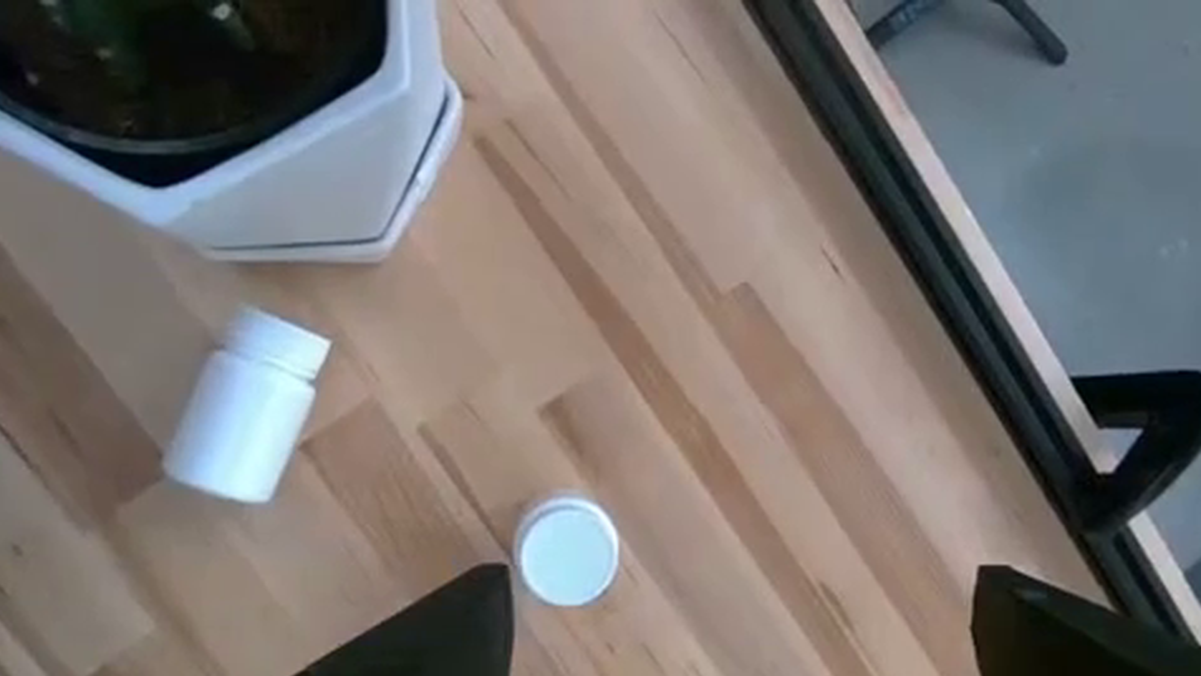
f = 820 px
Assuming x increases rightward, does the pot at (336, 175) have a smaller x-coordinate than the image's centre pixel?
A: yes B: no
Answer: A
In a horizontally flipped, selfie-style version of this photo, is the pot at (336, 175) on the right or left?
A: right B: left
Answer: A
